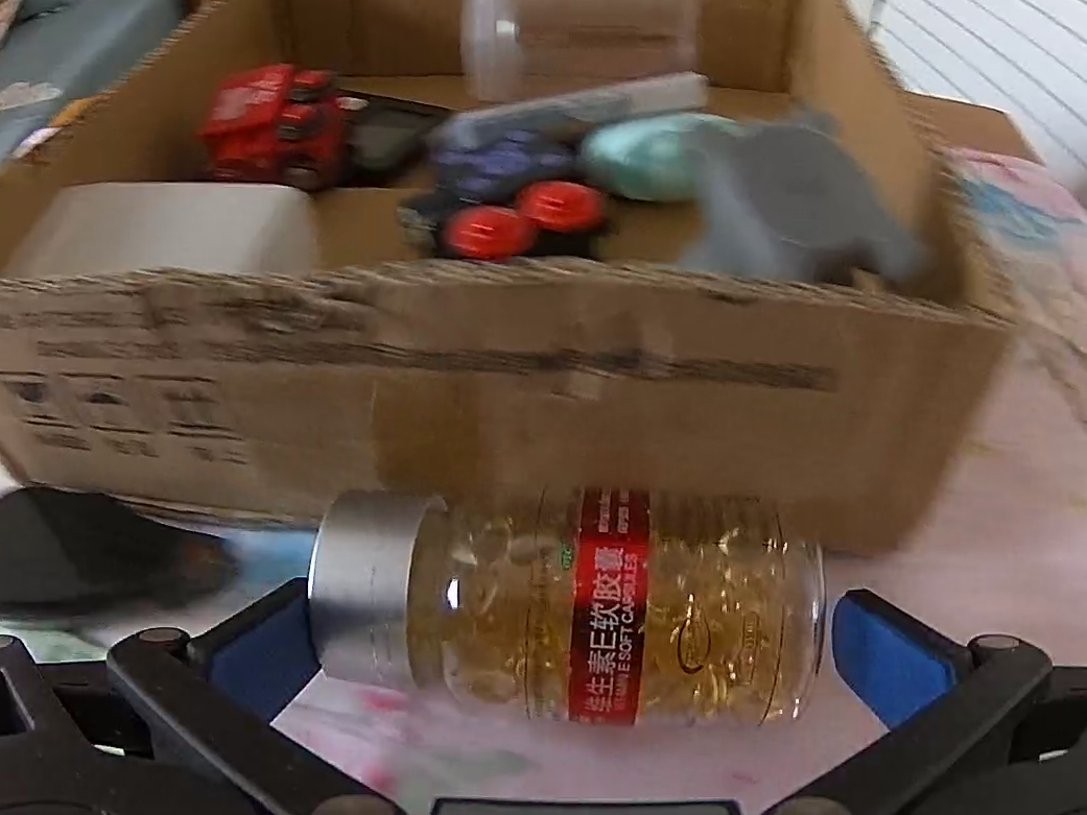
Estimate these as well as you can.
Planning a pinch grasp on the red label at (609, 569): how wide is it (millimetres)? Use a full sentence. A gripper closing on the red label at (609, 569) needs an opening of about 12 millimetres.
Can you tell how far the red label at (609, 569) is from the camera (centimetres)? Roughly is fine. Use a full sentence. The distance from the camera to the red label at (609, 569) is 13 centimetres.
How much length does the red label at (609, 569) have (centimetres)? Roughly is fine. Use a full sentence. Measured along its longest side, the red label at (609, 569) is about 4 centimetres.
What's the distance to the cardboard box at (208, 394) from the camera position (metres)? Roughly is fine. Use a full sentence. The distance from the camera to the cardboard box at (208, 394) is 0.15 metres.
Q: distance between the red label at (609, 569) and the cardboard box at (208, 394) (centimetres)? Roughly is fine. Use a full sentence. The real-world distance between the red label at (609, 569) and the cardboard box at (208, 394) is approximately 9 centimetres.
